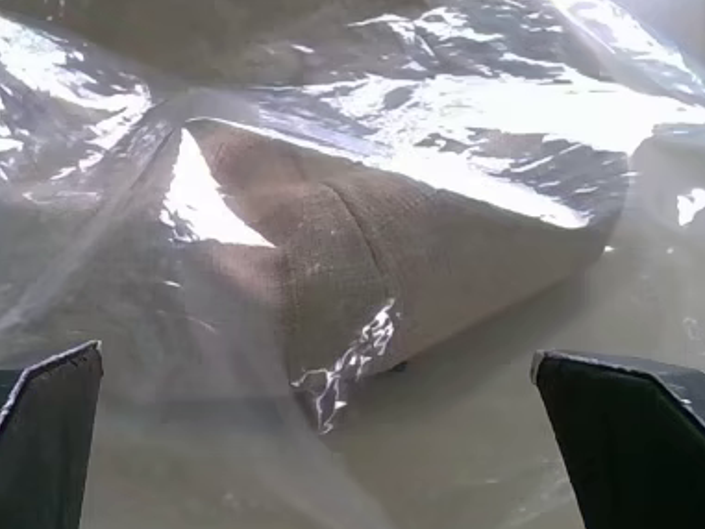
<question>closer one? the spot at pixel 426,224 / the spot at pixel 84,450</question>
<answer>Between the spot at pixel 84,450 and the spot at pixel 426,224, the nearer to the camera turns out to be the spot at pixel 84,450.</answer>
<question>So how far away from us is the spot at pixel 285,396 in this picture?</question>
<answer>Seen from the camera, the spot at pixel 285,396 lies at a depth of 12.9 centimeters.</answer>
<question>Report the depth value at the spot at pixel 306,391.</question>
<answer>The photo places the spot at pixel 306,391 at a depth of 13.0 centimeters.</answer>
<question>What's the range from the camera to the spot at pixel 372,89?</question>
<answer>The camera depth at the spot at pixel 372,89 is 17.1 centimeters.</answer>
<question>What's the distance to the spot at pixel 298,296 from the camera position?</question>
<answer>Along the camera's viewing axis, the spot at pixel 298,296 is 13.4 centimeters out.</answer>
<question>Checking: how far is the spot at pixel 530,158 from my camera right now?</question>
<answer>The distance between the lens and the spot at pixel 530,158 is 15.4 centimeters.</answer>
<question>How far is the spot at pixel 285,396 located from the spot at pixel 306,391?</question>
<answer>Measured in 3D, the distance from the spot at pixel 285,396 to the spot at pixel 306,391 is 0.4 centimeters.</answer>
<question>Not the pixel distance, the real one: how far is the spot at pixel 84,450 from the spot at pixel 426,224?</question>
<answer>The distance of the spot at pixel 84,450 from the spot at pixel 426,224 is about 7.7 centimeters.</answer>
